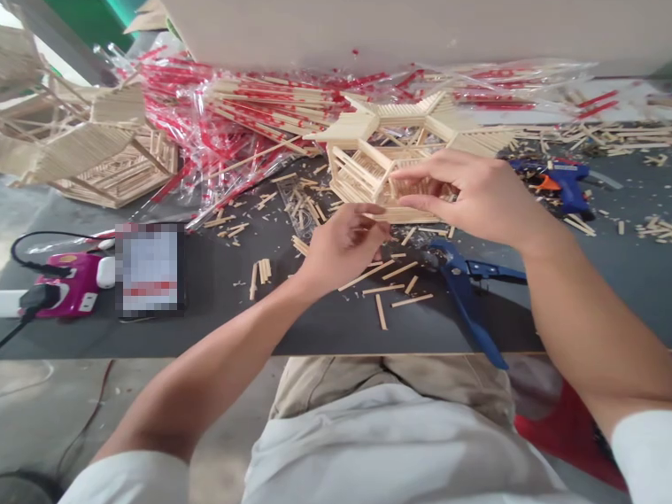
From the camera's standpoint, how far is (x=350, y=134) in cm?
31.1

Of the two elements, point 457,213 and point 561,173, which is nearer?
point 457,213

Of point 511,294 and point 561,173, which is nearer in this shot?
point 511,294

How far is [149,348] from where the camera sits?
1.093ft

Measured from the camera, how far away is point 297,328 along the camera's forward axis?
0.349 m

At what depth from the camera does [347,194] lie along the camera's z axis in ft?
1.302

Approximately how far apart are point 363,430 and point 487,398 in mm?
170

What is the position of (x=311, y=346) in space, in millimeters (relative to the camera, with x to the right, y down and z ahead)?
(-29, 147, 340)

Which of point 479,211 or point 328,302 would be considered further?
point 328,302

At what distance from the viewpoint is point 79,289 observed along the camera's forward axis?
0.343 meters

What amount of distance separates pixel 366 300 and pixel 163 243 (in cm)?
26.9

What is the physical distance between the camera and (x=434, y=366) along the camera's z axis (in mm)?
391

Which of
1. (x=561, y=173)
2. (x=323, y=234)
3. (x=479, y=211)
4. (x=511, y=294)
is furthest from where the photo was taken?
(x=561, y=173)

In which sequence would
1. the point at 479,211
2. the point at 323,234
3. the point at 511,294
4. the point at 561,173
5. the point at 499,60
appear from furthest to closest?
1. the point at 499,60
2. the point at 561,173
3. the point at 511,294
4. the point at 323,234
5. the point at 479,211

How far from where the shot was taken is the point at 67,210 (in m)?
0.427

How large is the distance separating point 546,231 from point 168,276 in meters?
0.406

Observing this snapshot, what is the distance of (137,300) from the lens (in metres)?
0.359

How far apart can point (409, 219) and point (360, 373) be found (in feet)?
1.001

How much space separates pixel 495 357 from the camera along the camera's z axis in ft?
1.005

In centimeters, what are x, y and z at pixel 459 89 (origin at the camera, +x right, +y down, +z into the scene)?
(21.4, -37.5, 45.5)

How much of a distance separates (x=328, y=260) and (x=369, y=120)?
8.94 inches

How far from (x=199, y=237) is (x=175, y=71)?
433mm

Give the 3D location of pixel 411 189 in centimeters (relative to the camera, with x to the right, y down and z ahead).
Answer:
(8.0, -8.7, 28.7)
